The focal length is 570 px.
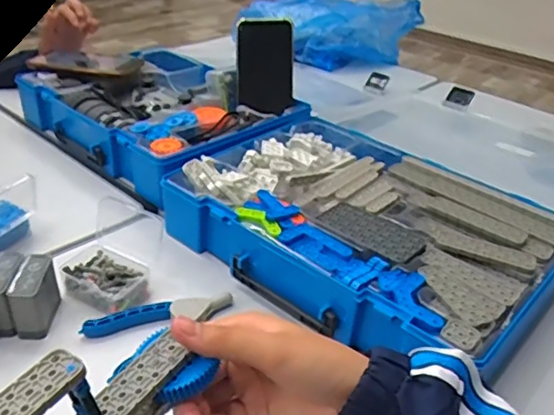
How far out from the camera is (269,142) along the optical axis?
67.9cm

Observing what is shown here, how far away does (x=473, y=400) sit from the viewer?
0.357 metres

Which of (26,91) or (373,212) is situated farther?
(26,91)

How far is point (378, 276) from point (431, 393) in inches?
6.59

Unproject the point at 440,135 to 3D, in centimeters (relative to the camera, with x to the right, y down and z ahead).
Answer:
(24.3, -10.7, 84.5)

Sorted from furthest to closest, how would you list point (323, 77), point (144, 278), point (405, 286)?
point (323, 77)
point (144, 278)
point (405, 286)

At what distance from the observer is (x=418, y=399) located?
0.324 metres

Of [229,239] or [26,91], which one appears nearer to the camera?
[229,239]

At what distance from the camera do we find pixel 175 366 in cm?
32.3

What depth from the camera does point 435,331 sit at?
0.431m

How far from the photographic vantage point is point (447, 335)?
43.0cm

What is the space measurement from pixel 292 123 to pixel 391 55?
22.93 inches

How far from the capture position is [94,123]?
0.711 meters

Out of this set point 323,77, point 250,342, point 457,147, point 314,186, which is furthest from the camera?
point 323,77

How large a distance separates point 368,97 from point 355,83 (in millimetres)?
62

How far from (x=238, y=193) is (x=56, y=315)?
0.208m

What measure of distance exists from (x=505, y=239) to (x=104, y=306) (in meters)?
0.382

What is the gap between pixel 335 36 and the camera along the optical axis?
3.663ft

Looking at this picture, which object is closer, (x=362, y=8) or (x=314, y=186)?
(x=314, y=186)

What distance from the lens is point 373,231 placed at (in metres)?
0.543

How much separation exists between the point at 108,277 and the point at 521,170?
1.874 feet

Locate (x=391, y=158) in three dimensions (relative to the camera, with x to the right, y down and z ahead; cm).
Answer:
(13.8, -5.9, 68.4)

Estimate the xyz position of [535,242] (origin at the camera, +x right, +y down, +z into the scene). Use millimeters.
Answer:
(250, 34, 550)
